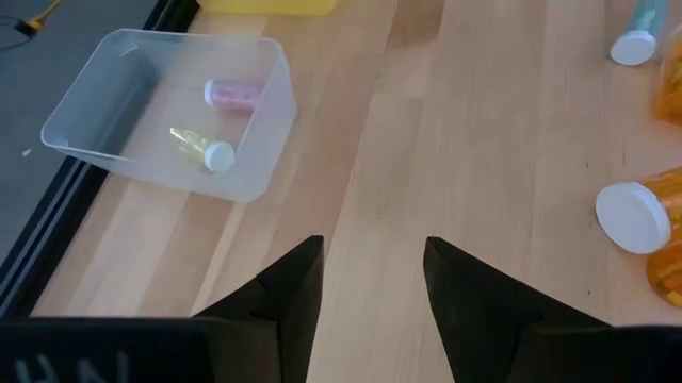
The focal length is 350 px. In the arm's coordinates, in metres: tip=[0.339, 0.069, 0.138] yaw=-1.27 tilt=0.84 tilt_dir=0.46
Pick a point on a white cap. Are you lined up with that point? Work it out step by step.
White cap: pixel (631, 212)
Going straight down, the gripper lands at: (396, 318)
Error right in the picture ≈ 0.148 m
Error up in the picture ≈ 0.054 m
Picture right, in the arm's axes = (cos(yaw), sin(yaw)) = (cos(-1.27), sin(-1.27)) = (0.296, -0.955)
Picture up, in the arm's axes = (-sin(yaw), cos(yaw)) = (0.955, 0.296)
Move = error right × picture right + error up × picture up = 0.148 × (0.296, -0.955) + 0.054 × (0.955, 0.296) = (0.095, -0.125) m
Goal = tip + move = (0.339, 0.069) + (0.095, -0.125) = (0.434, -0.056) m
Distance to move = √(0.095² + (-0.125)²) = 0.157 m
Lined up (within 0.02 m)? 0.157 ≥ 0.02, so no
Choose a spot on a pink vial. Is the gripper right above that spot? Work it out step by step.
Pink vial: pixel (228, 95)
Going straight down, the gripper lands at: (396, 318)
Error right in the picture ≈ -0.144 m
Error up in the picture ≈ 0.202 m
Picture right, in the arm's axes = (cos(yaw), sin(yaw)) = (cos(-1.27), sin(-1.27)) = (0.296, -0.955)
Picture up, in the arm's axes = (-sin(yaw), cos(yaw)) = (0.955, 0.296)
Move = error right × picture right + error up × picture up = -0.144 × (0.296, -0.955) + 0.202 × (0.955, 0.296) = (0.150, 0.197) m
Goal = tip + move = (0.339, 0.069) + (0.150, 0.197) = (0.489, 0.266) m
Distance to move = √(0.150² + 0.197²) = 0.248 m
Lined up (within 0.02 m)? 0.248 ≥ 0.02, so no
